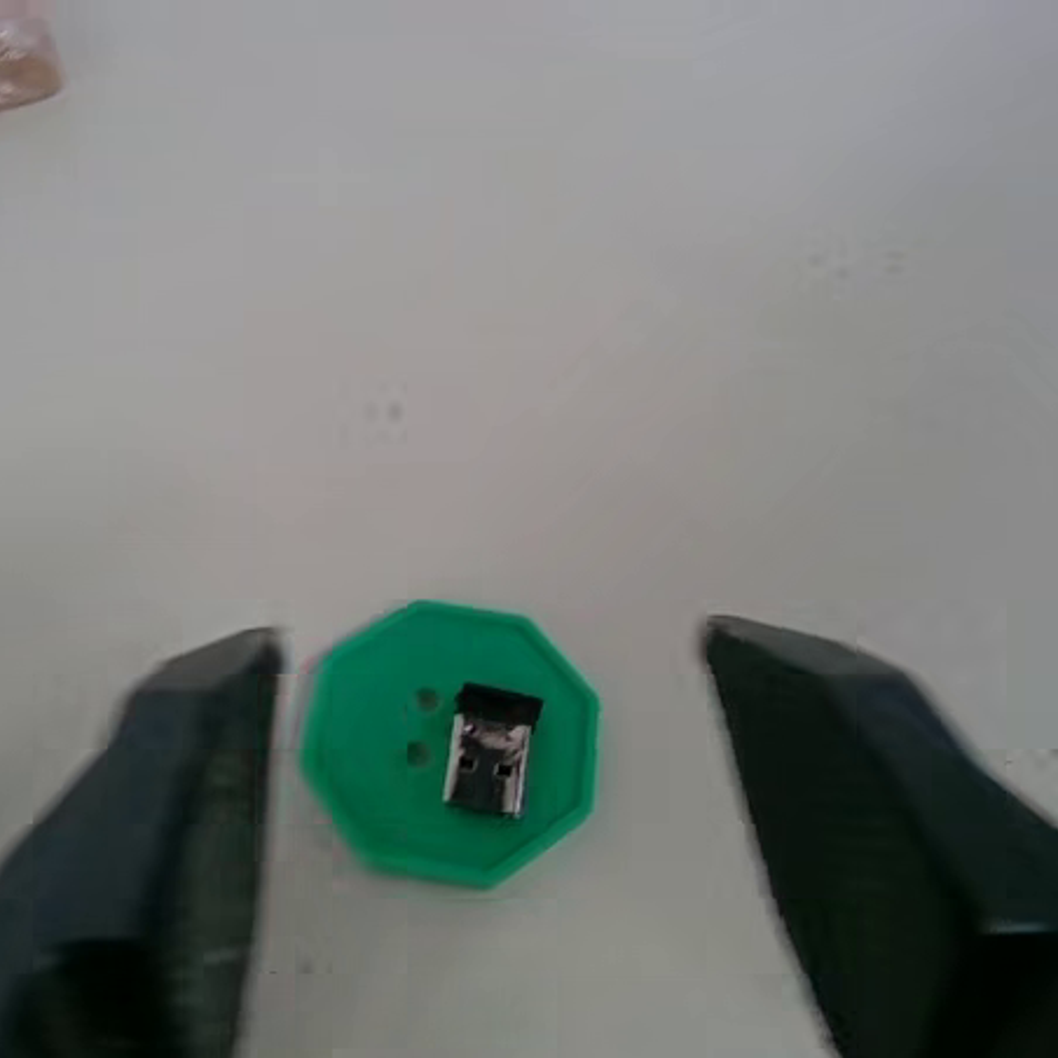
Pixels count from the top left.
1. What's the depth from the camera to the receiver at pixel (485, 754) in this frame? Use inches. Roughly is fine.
Approx. 6 in
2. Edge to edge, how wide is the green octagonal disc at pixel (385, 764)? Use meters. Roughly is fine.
Approx. 0.05 m
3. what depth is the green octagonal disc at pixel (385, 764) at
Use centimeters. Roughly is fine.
Approx. 14 cm
